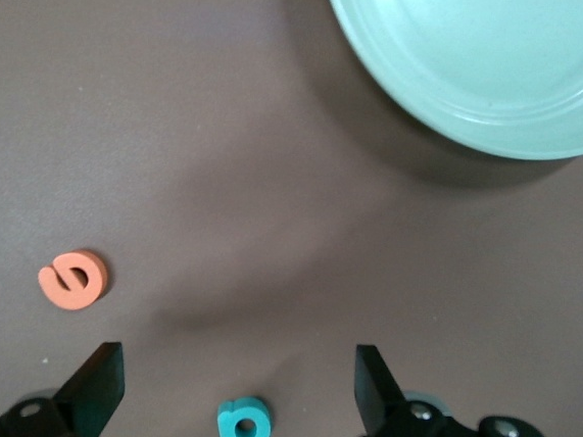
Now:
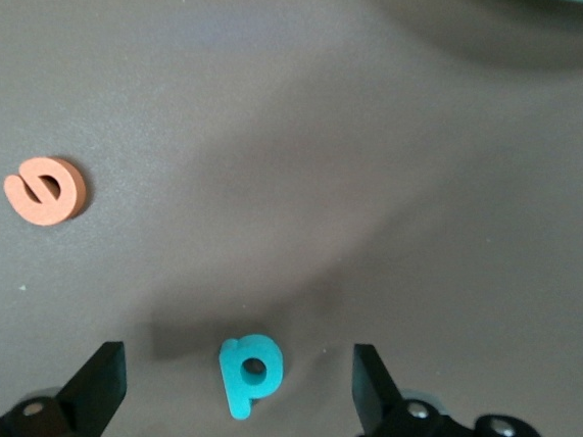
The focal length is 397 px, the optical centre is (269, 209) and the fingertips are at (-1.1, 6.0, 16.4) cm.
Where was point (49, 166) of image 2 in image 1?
[78, 260]
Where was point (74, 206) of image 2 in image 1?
[99, 292]
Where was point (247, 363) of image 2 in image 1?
[241, 423]
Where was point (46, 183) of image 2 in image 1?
[76, 274]
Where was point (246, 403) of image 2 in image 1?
out of view
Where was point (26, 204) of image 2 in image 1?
[57, 292]
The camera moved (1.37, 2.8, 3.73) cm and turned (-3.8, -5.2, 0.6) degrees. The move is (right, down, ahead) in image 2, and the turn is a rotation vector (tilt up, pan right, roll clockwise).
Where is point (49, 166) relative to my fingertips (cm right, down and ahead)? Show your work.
In image 1: (78, 260)
Lens distortion: small
Without the rotation = (78, 260) rotated by (3.8, 5.2, -0.6) degrees = (122, 234)
Parallax in x = 122 - 49 = 73 px
Pixels from centre = 122 - 269 = -147 px
Depth = (focal length × move right - pixels from centre × move ahead) / parallax = (397 × 1.37 - (-147) × 3.73) / 73 = (543.89 - (-548.31)) / 73 = 1092.2 / 73 = 15.0 cm
Right of the camera = (x - centre x) × depth / focal length = (49 - 269) × 15.0 / 397 = -8.3 cm
Down from the camera = (y - centre y) × depth / focal length = (166 - 209) × 15.0 / 397 = -1.6 cm
From the fingertips = (right, down, depth) - fingertips = (-8.3, -1.6, 15.0) - (-1.1, 6.0, 16.4) = (-7.2, -7.6, -1.4) cm
If I closed now, would that point be between the fingertips? no
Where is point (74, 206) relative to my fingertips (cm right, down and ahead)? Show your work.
In image 1: (99, 292)
Lens distortion: small
Without the rotation = (99, 292) rotated by (3.8, 5.2, -0.6) degrees = (143, 264)
Parallax in x = 143 - 74 = 69 px
Pixels from centre = 143 - 269 = -126 px
Depth = (focal length × move right - pixels from centre × move ahead) / parallax = (397 × 1.37 - (-126) × 3.73) / 69 = (543.89 - (-469.98)) / 69 = 1013.87 / 69 = 14.7 cm
Right of the camera = (x - centre x) × depth / focal length = (74 - 269) × 14.7 / 397 = -7.2 cm
Down from the camera = (y - centre y) × depth / focal length = (206 - 209) × 14.7 / 397 = -0.1 cm
From the fingertips = (right, down, depth) - fingertips = (-7.2, -0.1, 14.7) - (-1.1, 6.0, 16.4) = (-6.1, -6.1, -1.7) cm
If I closed now, would that point be between the fingertips? no
